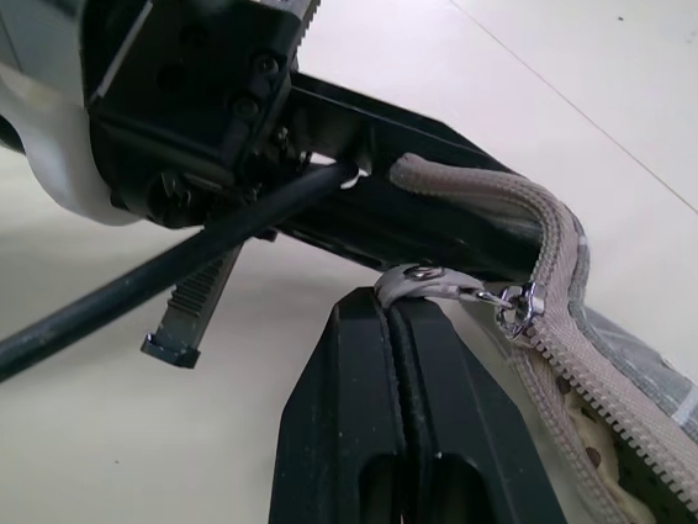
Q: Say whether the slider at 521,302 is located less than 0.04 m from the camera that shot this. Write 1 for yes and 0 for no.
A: 0
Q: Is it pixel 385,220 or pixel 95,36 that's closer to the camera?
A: pixel 95,36
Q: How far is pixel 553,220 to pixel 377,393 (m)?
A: approx. 0.051 m
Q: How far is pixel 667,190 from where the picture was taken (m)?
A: approx. 0.246 m
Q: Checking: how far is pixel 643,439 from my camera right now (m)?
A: approx. 0.078 m
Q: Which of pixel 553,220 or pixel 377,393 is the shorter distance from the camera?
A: pixel 377,393
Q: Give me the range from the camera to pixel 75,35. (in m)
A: approx. 0.075 m
